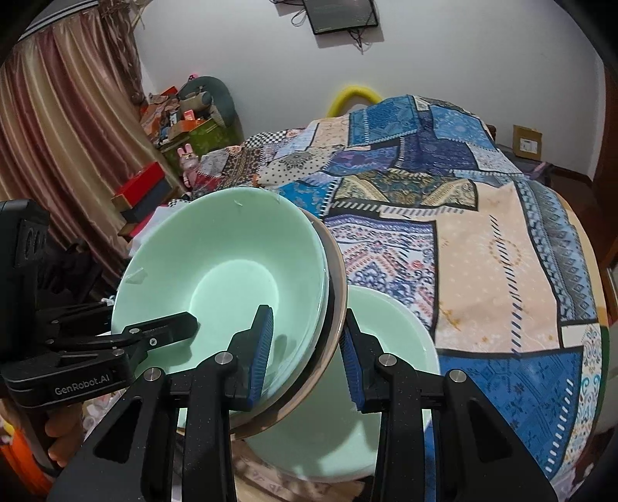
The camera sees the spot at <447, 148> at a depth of 45.5 centimetres.
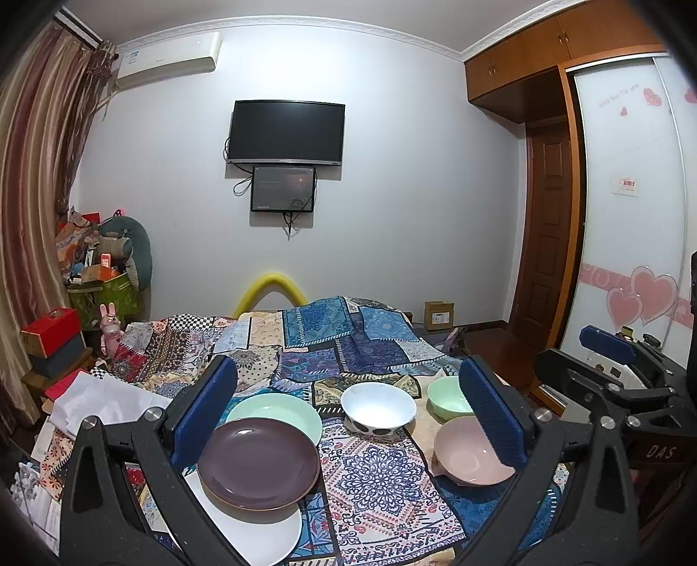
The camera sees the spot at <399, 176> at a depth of 174.0 centimetres.
